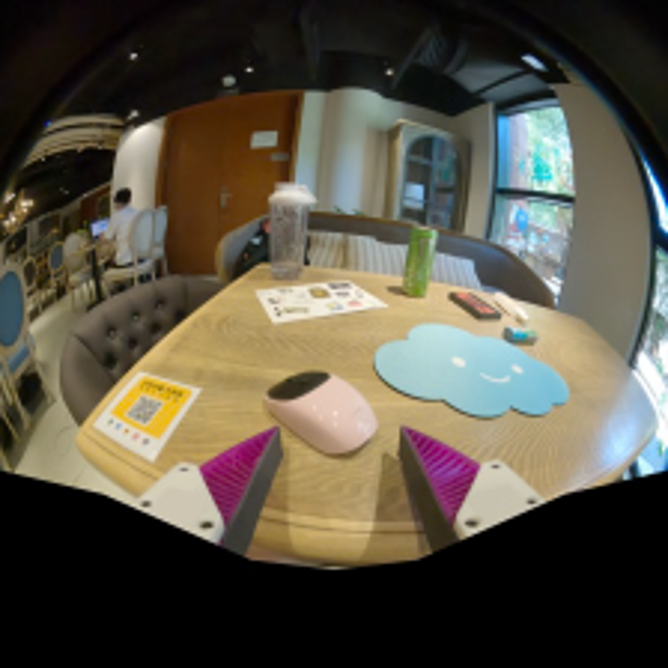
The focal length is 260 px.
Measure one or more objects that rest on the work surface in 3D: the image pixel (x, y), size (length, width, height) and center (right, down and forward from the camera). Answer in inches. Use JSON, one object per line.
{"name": "pink computer mouse", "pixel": [323, 410], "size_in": [3.7, 2.2, 1.3], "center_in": [-0.5, 2.6, 8.6]}

